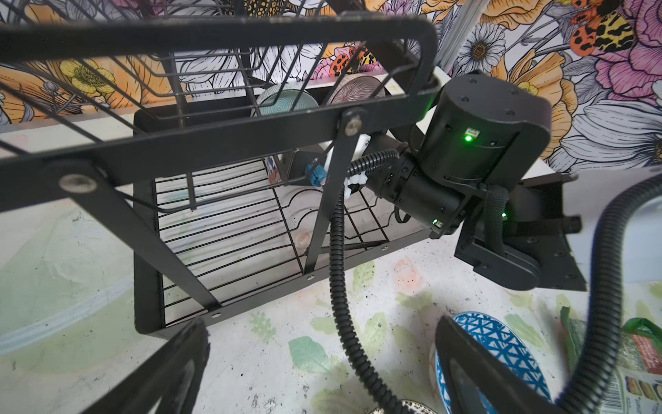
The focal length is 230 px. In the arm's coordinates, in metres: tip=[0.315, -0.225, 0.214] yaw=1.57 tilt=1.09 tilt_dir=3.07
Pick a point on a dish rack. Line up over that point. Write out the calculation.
Dish rack: pixel (221, 222)
Where the gripper would land: (294, 361)
Gap right in the image ≈ -0.111 m
Gap up in the image ≈ 0.153 m
Image right, in the arm's axes = (cos(yaw), sin(yaw)) = (cos(1.57), sin(1.57)) = (0.001, 1.000)
Image up, in the arm's axes = (-sin(yaw), cos(yaw)) = (-1.000, 0.001)
Move = gap right × image right + gap up × image up = -0.111 × (0.001, 1.000) + 0.153 × (-1.000, 0.001) = (-0.153, -0.111) m
Goal = tip + move = (0.315, -0.225) + (-0.153, -0.111) = (0.162, -0.336) m
Distance to move = √((-0.153)² + (-0.111)²) = 0.189 m
Lined up already (within 0.02 m)? 0.189 ≥ 0.02, so no
